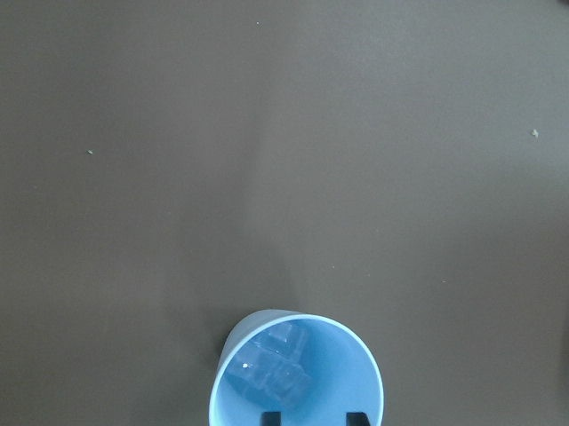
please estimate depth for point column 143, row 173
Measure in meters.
approximately 0.252 m

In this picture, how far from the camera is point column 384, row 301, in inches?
approximately 10.9 in

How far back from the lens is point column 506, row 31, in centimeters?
approximately 31.4 cm

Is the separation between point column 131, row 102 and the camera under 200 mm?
no

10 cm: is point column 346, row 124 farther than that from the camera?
yes

